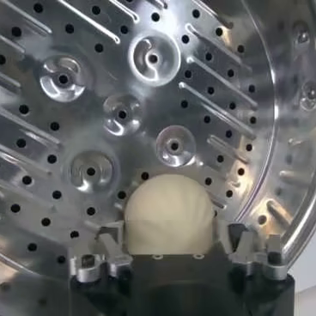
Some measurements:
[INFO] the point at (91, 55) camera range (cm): 21
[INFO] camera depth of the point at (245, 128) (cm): 24
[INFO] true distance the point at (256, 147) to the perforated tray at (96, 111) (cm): 14
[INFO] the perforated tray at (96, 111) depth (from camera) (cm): 22
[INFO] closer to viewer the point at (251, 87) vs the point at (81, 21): point at (81, 21)
